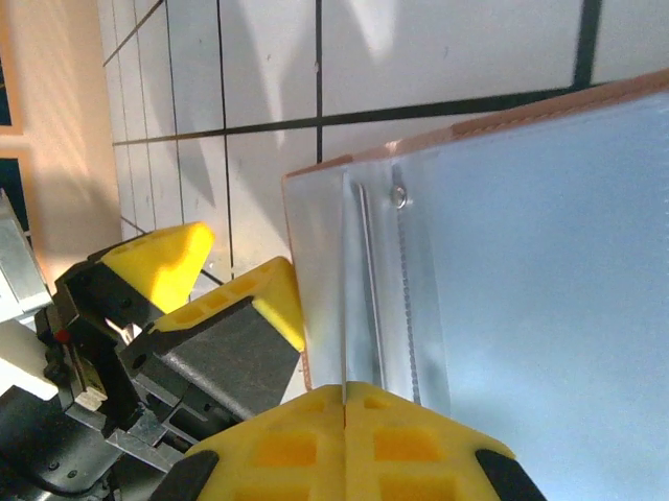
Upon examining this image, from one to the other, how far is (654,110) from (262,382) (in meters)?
0.14

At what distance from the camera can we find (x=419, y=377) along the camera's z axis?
0.13 m

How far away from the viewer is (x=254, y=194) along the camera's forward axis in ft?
0.73

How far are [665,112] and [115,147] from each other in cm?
59.9

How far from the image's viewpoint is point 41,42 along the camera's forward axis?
56.3cm

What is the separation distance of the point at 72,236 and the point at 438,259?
672 millimetres

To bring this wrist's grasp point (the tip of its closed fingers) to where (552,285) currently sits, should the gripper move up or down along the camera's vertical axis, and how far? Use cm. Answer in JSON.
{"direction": "up", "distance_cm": 2.7}

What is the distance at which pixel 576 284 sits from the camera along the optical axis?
90mm

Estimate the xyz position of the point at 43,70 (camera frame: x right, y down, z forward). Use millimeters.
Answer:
(-406, -258, 570)

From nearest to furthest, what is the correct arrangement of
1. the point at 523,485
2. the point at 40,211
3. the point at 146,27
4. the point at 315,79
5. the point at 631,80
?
the point at 523,485, the point at 631,80, the point at 315,79, the point at 146,27, the point at 40,211

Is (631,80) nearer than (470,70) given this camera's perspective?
Yes

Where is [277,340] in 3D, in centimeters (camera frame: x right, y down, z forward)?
(-2.2, 3.3, 16.1)

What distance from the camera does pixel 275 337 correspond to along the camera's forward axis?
16.0 cm

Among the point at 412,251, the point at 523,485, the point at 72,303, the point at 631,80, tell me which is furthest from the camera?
the point at 72,303

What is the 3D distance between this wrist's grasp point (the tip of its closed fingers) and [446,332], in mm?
43

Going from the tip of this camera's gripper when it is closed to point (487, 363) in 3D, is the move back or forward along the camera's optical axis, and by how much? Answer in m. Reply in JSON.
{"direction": "forward", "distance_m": 0.018}

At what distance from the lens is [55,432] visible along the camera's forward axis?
0.16m

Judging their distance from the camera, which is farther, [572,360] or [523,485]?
[572,360]

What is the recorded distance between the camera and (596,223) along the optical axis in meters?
0.09

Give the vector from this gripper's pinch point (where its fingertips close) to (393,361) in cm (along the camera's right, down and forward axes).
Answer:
(1.7, 0.0, 4.2)

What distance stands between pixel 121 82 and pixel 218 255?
309mm

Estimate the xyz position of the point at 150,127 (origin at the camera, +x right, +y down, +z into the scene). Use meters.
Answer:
(-0.173, -0.119, 0.384)

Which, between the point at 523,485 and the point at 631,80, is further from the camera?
the point at 631,80

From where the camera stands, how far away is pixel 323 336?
0.522 ft

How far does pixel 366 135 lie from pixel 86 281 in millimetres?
179

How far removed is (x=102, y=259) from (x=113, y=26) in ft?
1.18

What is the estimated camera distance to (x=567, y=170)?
8.8cm
